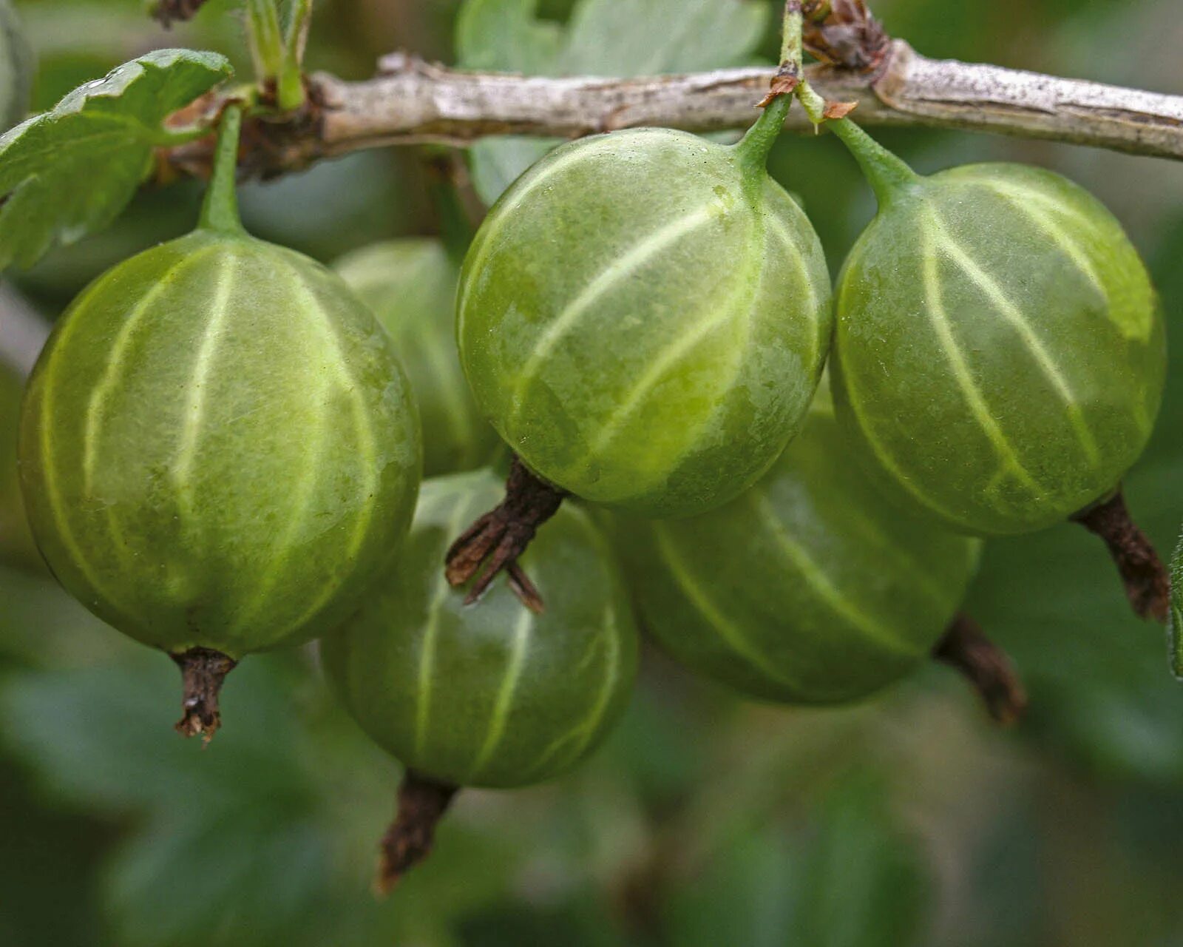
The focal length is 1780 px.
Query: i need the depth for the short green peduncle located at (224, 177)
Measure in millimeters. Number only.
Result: 88
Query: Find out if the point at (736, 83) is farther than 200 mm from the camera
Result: No.
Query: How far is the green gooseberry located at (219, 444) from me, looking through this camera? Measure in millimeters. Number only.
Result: 77
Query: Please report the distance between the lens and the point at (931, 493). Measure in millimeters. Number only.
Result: 82
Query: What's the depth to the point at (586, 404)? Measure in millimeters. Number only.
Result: 75
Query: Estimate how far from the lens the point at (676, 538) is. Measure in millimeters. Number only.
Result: 91
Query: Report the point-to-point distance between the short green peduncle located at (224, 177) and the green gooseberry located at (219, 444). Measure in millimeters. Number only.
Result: 18
